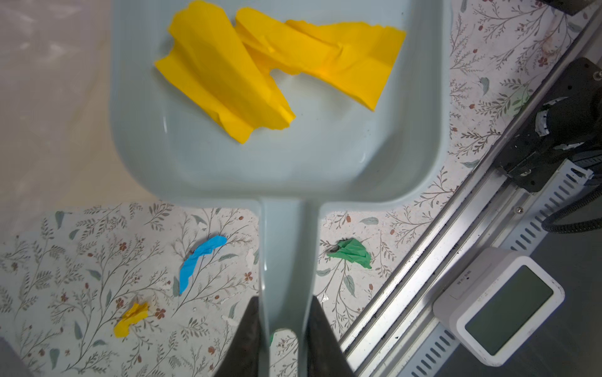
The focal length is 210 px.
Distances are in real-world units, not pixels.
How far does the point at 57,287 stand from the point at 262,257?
1.724ft

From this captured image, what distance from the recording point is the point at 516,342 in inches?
10.48

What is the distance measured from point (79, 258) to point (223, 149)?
1.507 feet

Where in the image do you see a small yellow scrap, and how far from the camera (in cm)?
[132, 318], 34.9 cm

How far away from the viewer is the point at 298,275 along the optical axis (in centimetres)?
7.7

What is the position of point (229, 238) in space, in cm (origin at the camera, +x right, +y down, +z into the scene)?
(-9.1, 8.0, 35.9)

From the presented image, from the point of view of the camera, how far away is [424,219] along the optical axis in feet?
1.095

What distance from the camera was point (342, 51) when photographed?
94 mm

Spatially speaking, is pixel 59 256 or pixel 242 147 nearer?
pixel 242 147

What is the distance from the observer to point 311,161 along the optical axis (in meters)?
0.103

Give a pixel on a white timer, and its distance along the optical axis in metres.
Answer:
(499, 310), 0.271 metres

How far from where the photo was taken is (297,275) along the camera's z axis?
77 millimetres

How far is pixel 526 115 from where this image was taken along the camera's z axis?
327 millimetres

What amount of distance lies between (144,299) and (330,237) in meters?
0.335

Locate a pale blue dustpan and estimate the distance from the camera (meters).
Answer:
(293,163), 0.103 meters

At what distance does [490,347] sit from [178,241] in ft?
1.537

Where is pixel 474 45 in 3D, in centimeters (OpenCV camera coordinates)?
(31.0, -21.4, 34.0)

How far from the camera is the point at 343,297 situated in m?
0.338

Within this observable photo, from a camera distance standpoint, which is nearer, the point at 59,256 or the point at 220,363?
the point at 220,363
